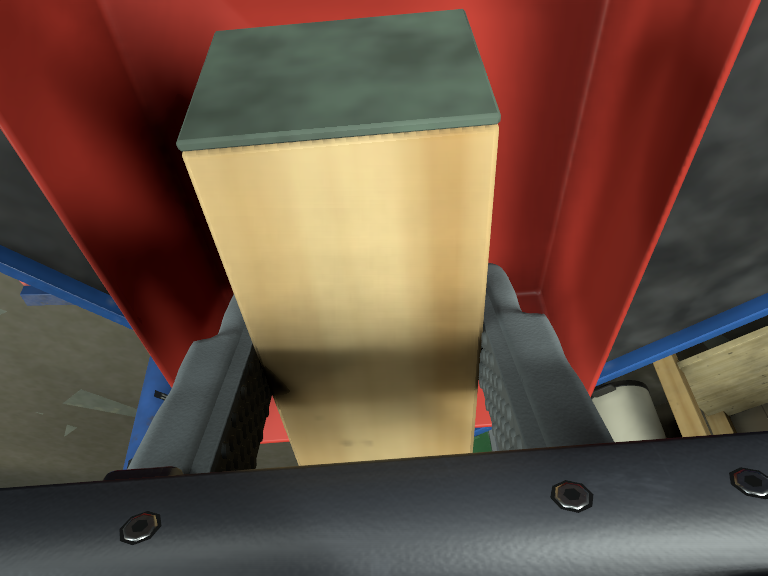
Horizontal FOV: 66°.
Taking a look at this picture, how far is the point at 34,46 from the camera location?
17.7cm

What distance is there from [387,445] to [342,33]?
0.342 ft

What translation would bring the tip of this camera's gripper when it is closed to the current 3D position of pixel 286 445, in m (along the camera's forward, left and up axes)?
(2.534, 0.441, -0.713)

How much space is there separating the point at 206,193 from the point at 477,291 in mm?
55

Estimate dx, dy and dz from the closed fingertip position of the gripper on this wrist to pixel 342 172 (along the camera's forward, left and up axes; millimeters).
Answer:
(-68, 3, 23)

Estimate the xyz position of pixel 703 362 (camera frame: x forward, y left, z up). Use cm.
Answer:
(202.3, -109.2, -25.5)

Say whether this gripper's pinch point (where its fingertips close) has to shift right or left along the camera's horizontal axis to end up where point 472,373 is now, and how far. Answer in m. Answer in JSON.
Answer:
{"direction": "right", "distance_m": 0.024}

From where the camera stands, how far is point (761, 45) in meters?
0.25

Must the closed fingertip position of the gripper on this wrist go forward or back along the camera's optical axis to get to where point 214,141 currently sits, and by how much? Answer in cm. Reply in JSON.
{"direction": "back", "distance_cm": 7.3}

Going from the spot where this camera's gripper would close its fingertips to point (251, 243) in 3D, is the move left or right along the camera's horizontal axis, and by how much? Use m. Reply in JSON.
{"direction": "left", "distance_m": 0.020}

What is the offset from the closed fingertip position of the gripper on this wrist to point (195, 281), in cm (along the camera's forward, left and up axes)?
(14.3, 9.4, 0.8)

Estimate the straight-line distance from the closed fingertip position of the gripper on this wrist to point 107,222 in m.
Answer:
0.11

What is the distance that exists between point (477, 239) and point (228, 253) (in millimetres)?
45

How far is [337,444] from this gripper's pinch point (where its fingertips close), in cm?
3.9

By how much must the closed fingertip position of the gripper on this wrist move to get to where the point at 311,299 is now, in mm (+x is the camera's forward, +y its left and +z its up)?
(-46, 11, 2)

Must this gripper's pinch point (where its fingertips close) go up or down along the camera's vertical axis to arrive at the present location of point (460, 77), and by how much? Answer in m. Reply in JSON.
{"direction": "up", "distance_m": 0.039}

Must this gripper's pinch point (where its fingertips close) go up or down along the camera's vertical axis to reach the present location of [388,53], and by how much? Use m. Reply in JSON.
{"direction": "up", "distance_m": 0.046}

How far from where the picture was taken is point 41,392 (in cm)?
223.9

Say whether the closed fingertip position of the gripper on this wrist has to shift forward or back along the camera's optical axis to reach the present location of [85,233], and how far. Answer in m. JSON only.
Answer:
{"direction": "forward", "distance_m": 0.034}

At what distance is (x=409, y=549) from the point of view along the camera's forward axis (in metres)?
0.06
